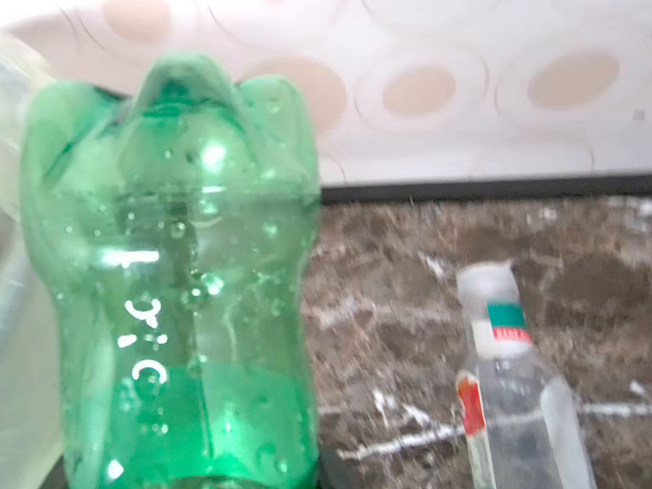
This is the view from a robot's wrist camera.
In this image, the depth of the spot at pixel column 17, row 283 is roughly 0.142 m.
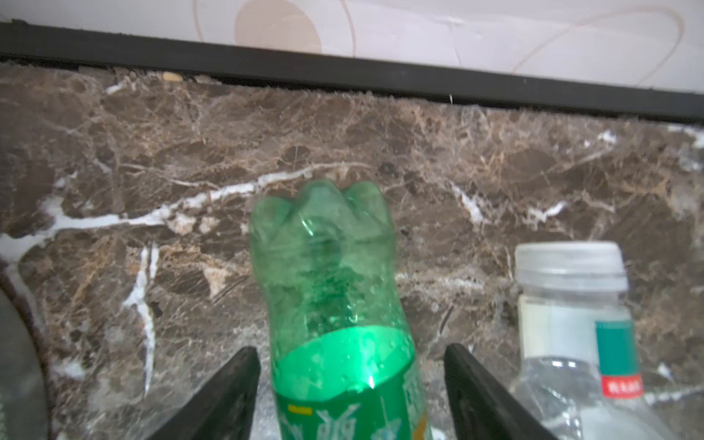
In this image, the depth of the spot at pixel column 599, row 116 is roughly 0.169 m.
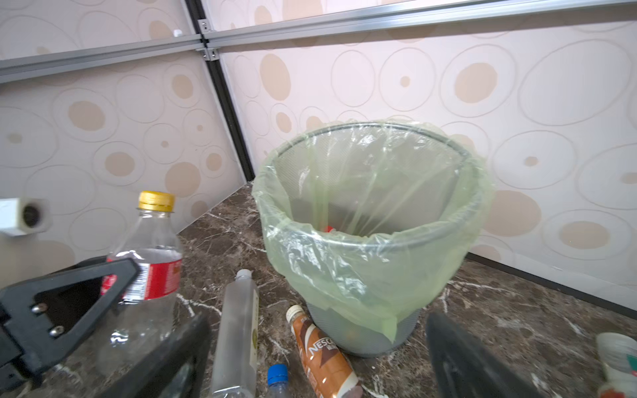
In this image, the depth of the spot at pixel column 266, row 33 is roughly 0.493 m.
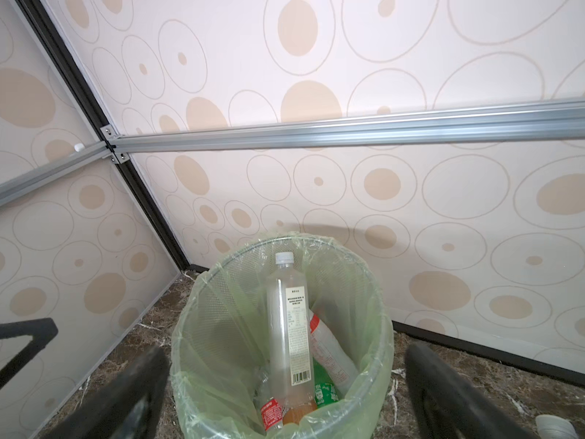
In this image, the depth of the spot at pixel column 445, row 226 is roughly 0.414 m.
